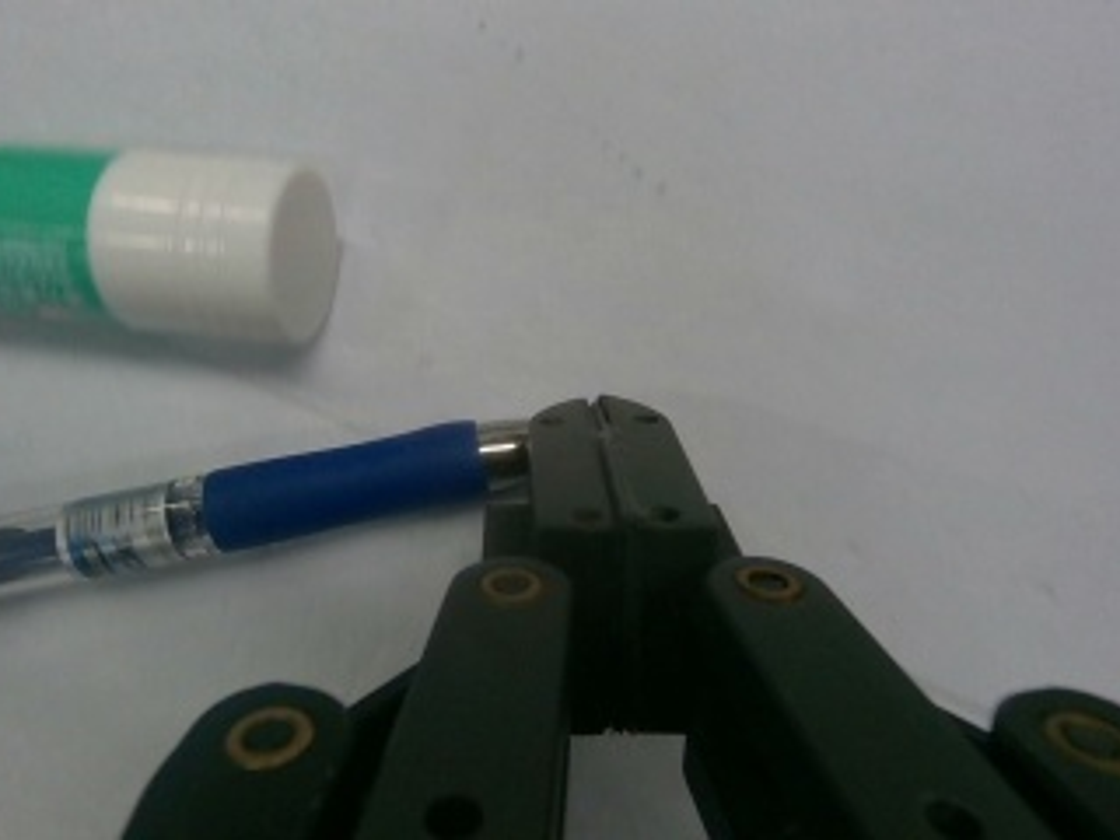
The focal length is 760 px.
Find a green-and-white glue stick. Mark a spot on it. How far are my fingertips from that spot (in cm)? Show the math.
Where the fingertips would meet: at (583, 463), depth ≈ 11.2 cm
Green-and-white glue stick: at (176, 243), depth ≈ 10.2 cm
Ahead = object depth - fingertip depth = 10.2 - 11.2 = -1.0 cm
Right of the fingertips ≈ -5.6 cm
Down from the fingertips ≈ -3.0 cm
Distance = sqrt(ahead^2 + right^2 + down^2) = sqrt((-1.0)^2 + (-5.6)^2 + (-3.0)^2) = 6.4 cm
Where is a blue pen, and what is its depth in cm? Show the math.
Location: (222, 512)
Opposite edges: (147, 488), (163, 564)
Span in pixels = sqrt((163 - 147)^2 + (564 - 488)^2) = 78 px
Actual span ≈ 1.1 cm
Depth = focal length * actual span / span in pixels = 760 * 1.1 / 78 = 10.7 cm
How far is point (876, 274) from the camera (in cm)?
11.8
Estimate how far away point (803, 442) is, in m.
0.11
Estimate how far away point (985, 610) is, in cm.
10.6
